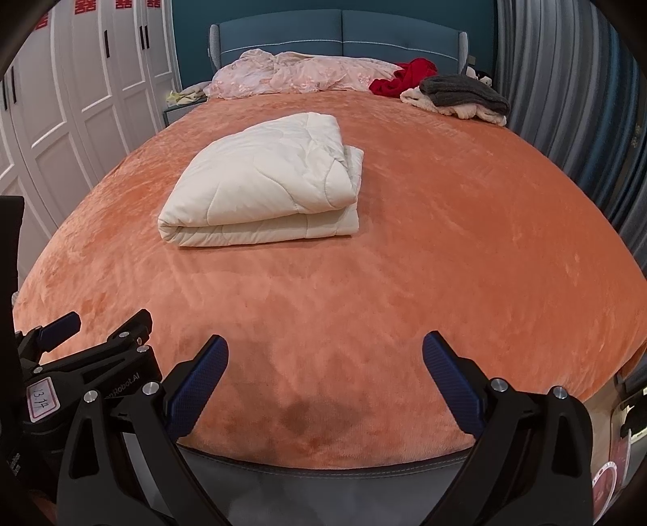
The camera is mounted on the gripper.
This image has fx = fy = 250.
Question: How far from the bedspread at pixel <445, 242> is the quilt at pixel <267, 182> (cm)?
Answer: Close to 24.3 cm.

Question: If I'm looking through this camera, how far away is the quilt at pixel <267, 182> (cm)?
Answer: Roughly 25.6 cm from the viewpoint.

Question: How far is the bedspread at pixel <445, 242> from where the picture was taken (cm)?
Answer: Approximately 31.3 cm.

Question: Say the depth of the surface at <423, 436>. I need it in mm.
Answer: 162 mm, roughly.

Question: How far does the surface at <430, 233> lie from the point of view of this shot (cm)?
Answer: It's 32.7 cm away.

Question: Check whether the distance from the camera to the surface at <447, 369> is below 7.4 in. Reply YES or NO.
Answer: YES

